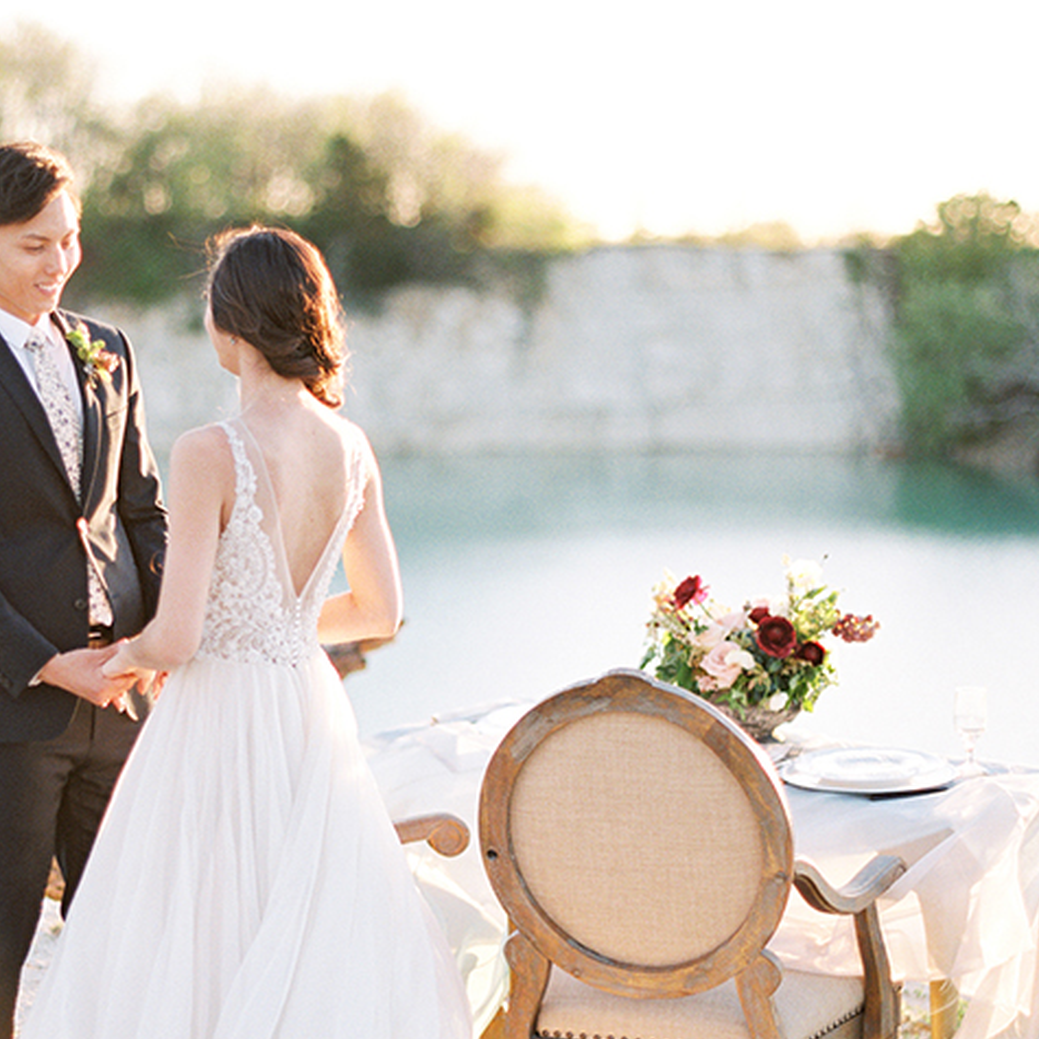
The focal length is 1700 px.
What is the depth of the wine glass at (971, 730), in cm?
325.8
